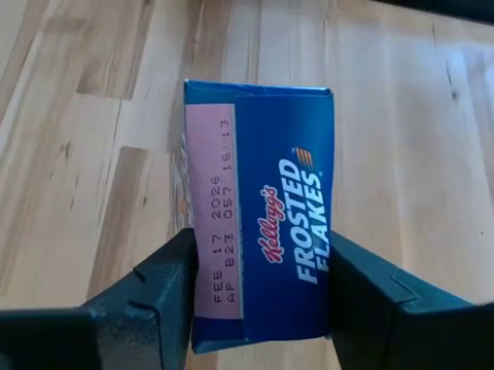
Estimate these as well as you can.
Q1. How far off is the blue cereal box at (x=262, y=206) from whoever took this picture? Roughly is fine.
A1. Around 9cm

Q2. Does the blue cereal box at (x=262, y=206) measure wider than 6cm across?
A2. No

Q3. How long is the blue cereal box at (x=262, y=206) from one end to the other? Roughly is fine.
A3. Around 7cm

